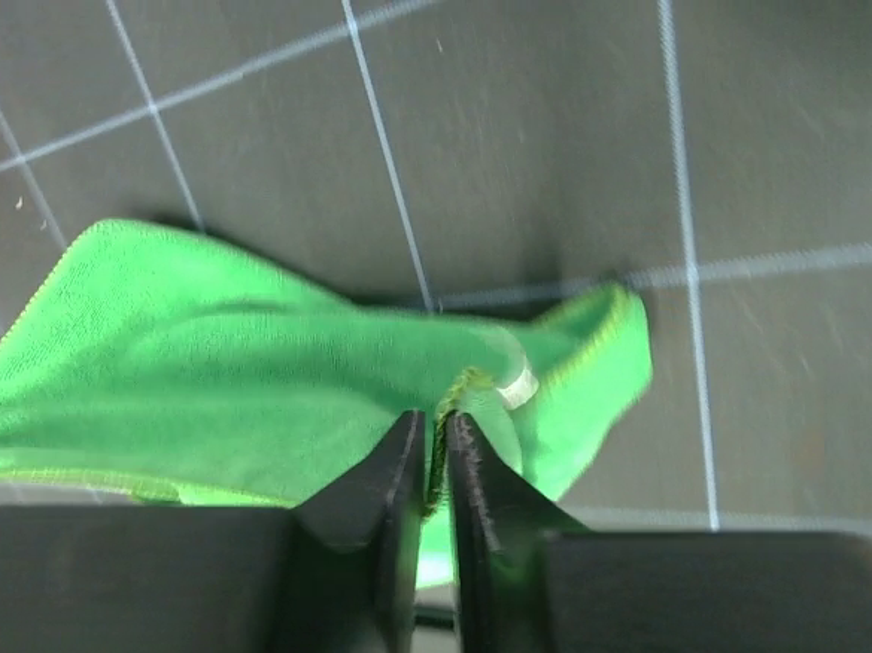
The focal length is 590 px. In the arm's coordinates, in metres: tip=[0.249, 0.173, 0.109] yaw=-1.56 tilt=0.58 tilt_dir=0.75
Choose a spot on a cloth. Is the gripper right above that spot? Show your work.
Cloth: at (191, 374)
Going straight down, the gripper lands at: (538, 303)
Error right in the picture ≈ -0.141 m
Error up in the picture ≈ -0.039 m
Picture right, in the arm's axes = (cos(yaw), sin(yaw)) = (cos(-1.56), sin(-1.56)) = (0.011, -1.000)
Picture up, in the arm's axes = (-sin(yaw), cos(yaw)) = (1.000, 0.011)
Move = error right × picture right + error up × picture up = -0.141 × (0.011, -1.000) + (-0.039) × (1.000, 0.011) = (-0.041, 0.141) m
New position = tip + move = (0.249, 0.173) + (-0.041, 0.141) = (0.208, 0.314) m
Distance to move = √((-0.041)² + 0.141²) = 0.147 m
Lined up (within 0.02 m)? 0.147 ≥ 0.02, so no
